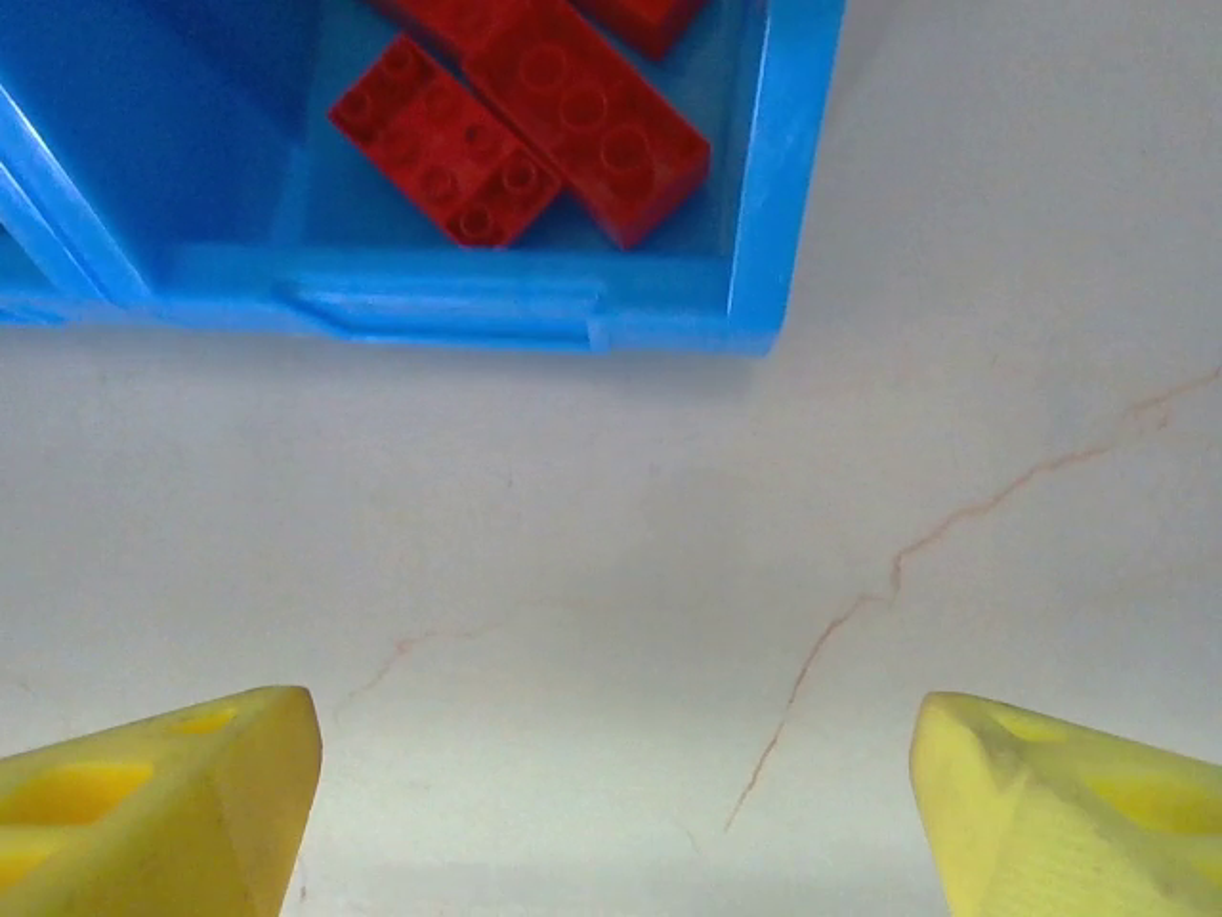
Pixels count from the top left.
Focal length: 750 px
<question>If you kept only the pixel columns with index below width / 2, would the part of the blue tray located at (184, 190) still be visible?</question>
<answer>yes</answer>
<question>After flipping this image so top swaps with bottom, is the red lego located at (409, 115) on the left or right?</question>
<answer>left</answer>
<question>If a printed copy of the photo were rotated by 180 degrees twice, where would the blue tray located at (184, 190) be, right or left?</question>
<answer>left</answer>
